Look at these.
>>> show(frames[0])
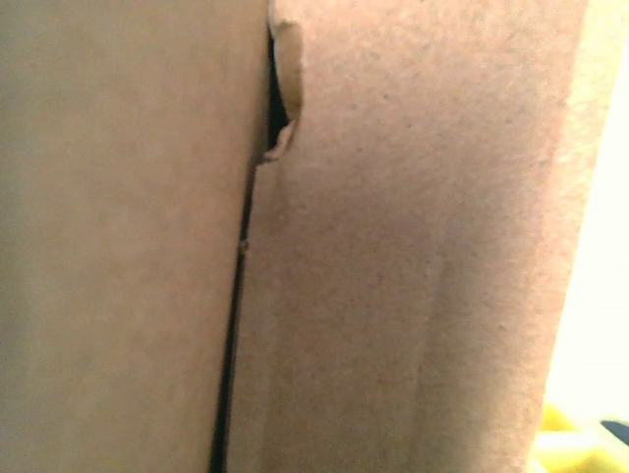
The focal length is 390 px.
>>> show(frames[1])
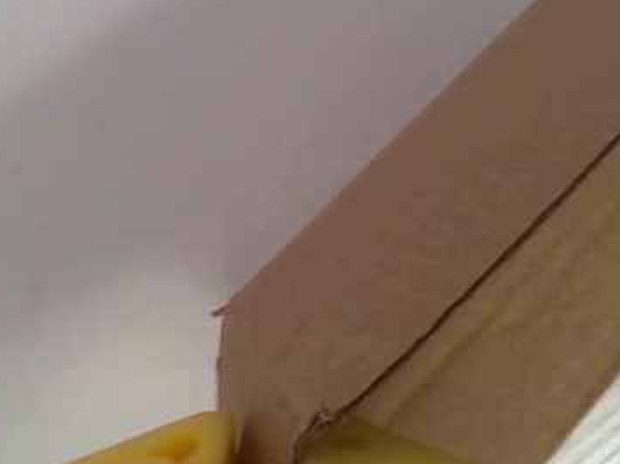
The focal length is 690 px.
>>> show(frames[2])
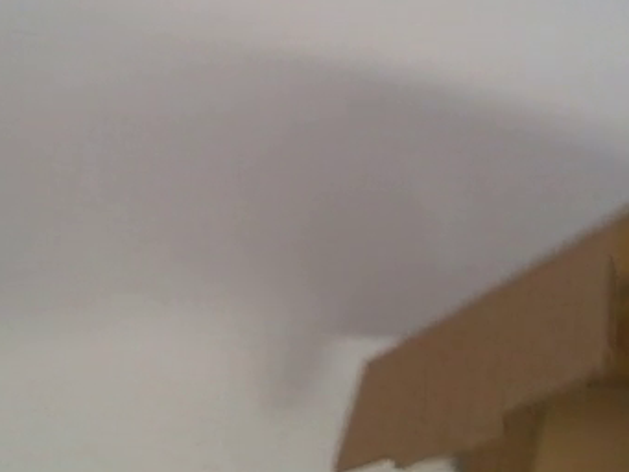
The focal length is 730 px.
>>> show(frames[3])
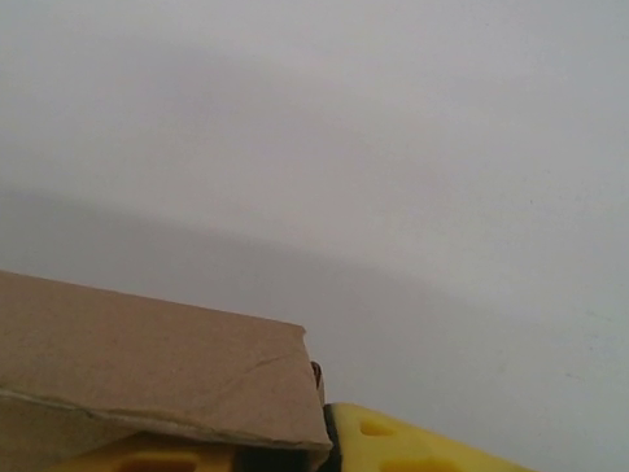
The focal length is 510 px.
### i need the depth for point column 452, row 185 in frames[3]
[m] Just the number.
0.260

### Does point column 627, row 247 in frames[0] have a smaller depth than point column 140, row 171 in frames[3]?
yep

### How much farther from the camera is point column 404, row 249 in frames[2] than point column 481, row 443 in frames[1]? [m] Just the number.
0.059

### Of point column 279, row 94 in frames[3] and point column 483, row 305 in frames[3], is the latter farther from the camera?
nope

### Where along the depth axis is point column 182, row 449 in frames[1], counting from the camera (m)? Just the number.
0.082

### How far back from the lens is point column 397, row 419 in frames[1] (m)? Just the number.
0.203

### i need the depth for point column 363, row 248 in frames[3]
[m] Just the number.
0.235

